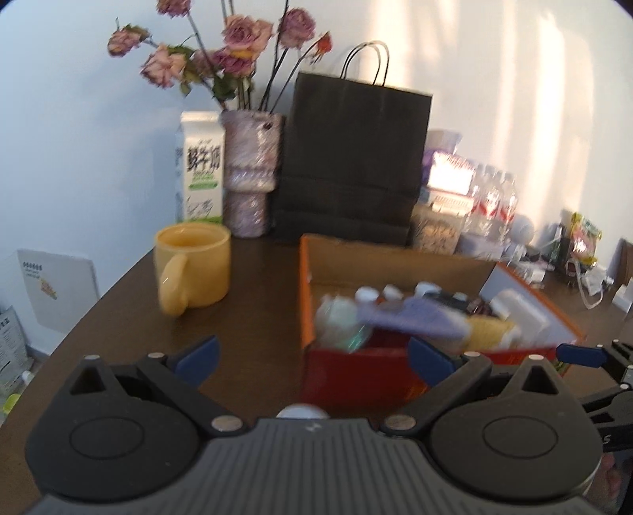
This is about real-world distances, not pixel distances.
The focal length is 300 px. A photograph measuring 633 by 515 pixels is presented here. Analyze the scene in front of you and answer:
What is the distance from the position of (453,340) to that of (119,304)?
0.381 metres

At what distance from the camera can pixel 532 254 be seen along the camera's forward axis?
26.03 inches

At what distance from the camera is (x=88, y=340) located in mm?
244

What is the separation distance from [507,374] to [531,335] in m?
0.273

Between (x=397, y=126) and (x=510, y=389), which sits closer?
(x=510, y=389)

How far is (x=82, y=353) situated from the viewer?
0.225 m

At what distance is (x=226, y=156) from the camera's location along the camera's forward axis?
0.489m

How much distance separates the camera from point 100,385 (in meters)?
0.070

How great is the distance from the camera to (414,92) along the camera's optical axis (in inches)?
17.85

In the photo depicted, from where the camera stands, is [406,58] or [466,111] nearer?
[406,58]

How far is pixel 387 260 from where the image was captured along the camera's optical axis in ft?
1.371

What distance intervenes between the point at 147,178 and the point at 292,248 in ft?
1.337

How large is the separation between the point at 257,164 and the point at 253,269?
19.3 centimetres

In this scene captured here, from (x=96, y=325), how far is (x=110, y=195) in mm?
518

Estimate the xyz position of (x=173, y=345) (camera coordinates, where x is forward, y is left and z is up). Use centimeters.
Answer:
(27.2, 14.6, -8.3)

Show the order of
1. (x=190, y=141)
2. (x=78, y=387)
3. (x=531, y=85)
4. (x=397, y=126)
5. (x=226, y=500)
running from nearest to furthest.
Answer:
1. (x=226, y=500)
2. (x=78, y=387)
3. (x=190, y=141)
4. (x=397, y=126)
5. (x=531, y=85)

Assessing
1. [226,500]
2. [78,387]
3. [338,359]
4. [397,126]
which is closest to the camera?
[226,500]

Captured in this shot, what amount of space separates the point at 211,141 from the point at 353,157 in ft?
0.828

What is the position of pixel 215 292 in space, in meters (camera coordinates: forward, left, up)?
(0.346, 0.121, -0.035)

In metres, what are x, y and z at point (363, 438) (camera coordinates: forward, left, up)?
(0.054, -0.010, -0.037)

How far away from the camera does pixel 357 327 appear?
25.3 cm

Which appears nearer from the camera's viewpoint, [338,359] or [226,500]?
[226,500]

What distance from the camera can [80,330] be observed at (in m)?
0.252
